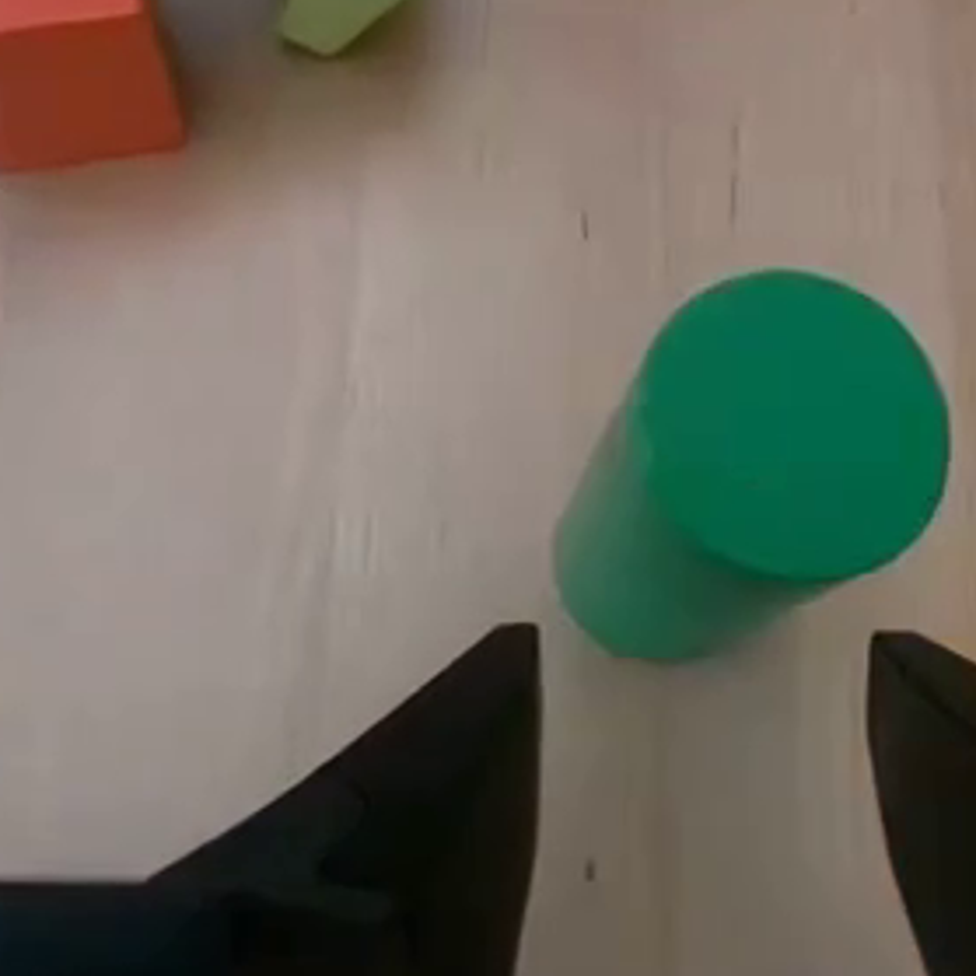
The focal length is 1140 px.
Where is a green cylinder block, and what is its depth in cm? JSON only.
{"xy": [760, 488], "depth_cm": 10.2}
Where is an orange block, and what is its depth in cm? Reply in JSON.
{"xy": [22, 19], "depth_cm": 13.5}
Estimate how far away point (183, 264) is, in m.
0.16
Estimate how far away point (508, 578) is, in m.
0.16
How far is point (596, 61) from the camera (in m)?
0.18
